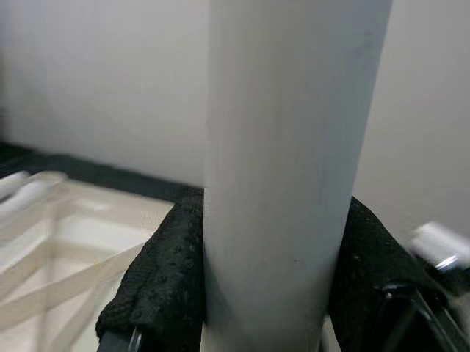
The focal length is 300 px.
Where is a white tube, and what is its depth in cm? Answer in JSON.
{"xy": [292, 64], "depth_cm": 5.2}
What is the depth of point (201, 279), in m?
0.067
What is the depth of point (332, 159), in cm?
5.6
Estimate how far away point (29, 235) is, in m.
0.420
